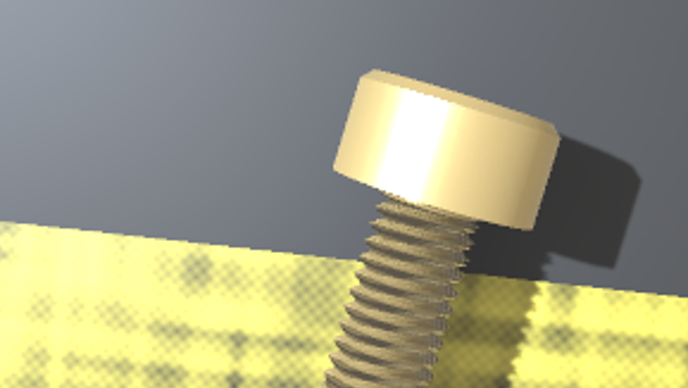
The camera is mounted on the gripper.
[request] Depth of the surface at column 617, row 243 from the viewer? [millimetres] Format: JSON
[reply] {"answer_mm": 226}
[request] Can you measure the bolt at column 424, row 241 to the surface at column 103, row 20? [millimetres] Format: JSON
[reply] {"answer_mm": 83}
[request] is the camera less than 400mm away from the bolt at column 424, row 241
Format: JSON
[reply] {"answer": true}
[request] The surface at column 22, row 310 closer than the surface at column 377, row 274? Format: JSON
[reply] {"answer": false}
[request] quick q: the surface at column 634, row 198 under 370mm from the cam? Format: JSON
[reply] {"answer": true}
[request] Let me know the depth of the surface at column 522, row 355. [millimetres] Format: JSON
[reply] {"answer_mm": 229}
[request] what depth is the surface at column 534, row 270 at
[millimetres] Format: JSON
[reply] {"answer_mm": 228}
